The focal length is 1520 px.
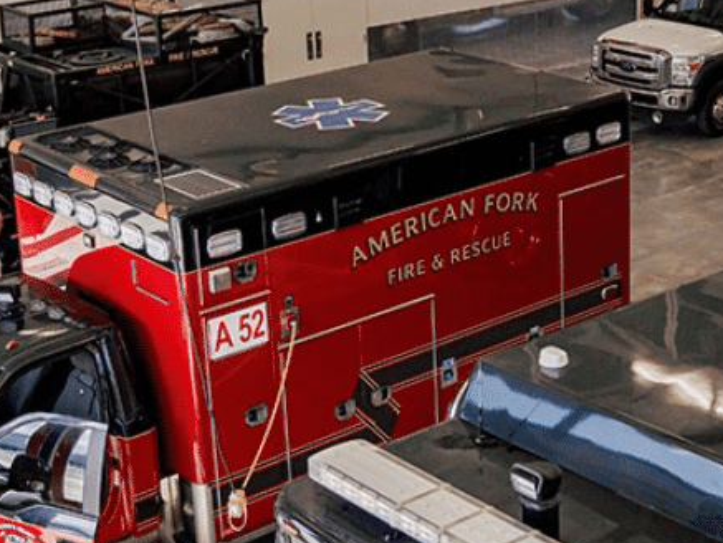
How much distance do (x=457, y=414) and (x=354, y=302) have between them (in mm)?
2934

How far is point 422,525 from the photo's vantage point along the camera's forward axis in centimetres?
505

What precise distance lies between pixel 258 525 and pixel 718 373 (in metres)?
3.98

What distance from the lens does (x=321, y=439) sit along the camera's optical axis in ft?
30.5

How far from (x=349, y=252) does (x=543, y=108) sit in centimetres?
182

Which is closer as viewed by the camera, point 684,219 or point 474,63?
point 474,63

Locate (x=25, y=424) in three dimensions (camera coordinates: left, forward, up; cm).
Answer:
(172, 831, -78)

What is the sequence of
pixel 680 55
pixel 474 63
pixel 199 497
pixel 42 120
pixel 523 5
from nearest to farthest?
pixel 199 497
pixel 474 63
pixel 42 120
pixel 680 55
pixel 523 5

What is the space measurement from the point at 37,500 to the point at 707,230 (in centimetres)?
857

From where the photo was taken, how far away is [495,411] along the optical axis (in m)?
6.04

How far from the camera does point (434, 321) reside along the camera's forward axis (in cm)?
958

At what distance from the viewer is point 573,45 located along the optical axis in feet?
73.2

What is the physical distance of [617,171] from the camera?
34.0 ft

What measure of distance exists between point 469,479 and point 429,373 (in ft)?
13.3

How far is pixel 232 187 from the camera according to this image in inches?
339

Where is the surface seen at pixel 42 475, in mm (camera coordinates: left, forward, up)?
(1628, 8279, -1042)

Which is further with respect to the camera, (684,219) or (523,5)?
(523,5)

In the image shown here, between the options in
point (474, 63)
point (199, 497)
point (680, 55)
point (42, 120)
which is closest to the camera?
point (199, 497)

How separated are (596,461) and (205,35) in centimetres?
987

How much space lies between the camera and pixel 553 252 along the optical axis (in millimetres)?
10133

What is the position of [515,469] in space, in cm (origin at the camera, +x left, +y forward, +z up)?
(-52, 520, -67)

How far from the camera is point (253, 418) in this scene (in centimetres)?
890
